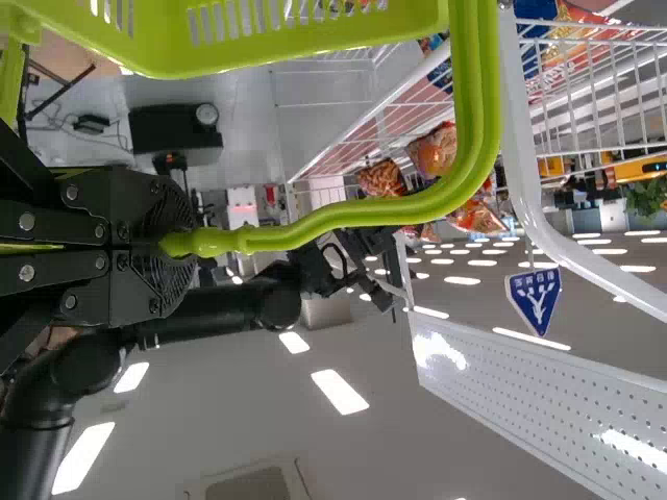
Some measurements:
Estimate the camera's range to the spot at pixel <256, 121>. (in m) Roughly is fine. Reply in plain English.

The image puts the spot at pixel <256, 121> at a depth of 3.5 m.

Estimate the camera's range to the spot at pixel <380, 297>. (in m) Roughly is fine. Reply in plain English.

The image puts the spot at pixel <380, 297> at a depth of 0.7 m.

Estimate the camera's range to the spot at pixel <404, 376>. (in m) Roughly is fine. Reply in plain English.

The image puts the spot at pixel <404, 376> at a depth of 4.4 m.

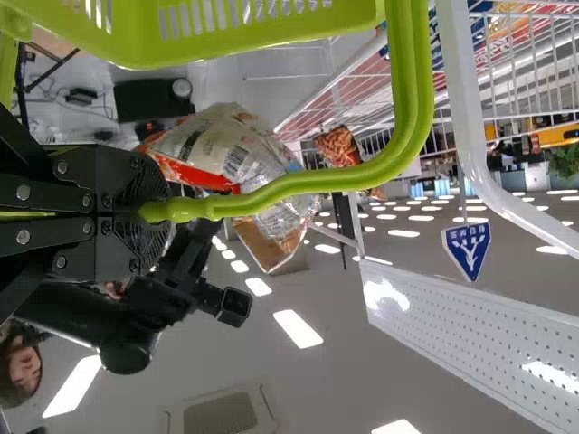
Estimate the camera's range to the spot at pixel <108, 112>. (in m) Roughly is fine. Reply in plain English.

The image puts the spot at pixel <108, 112> at a depth of 3.3 m.

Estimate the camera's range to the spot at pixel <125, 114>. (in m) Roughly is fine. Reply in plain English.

The image puts the spot at pixel <125, 114> at a depth of 2.8 m.

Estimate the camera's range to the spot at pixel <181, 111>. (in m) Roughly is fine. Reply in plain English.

The image puts the spot at pixel <181, 111> at a depth of 2.9 m.

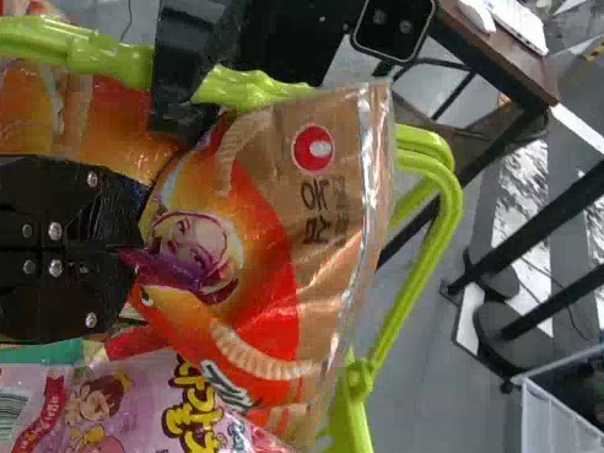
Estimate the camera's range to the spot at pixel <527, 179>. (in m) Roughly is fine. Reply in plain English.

The image puts the spot at pixel <527, 179> at a depth of 3.2 m.

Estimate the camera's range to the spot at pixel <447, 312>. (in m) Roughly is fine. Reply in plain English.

The image puts the spot at pixel <447, 312> at a depth of 1.9 m.

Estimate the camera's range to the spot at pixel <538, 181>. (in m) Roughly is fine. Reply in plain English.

The image puts the spot at pixel <538, 181> at a depth of 3.2 m.

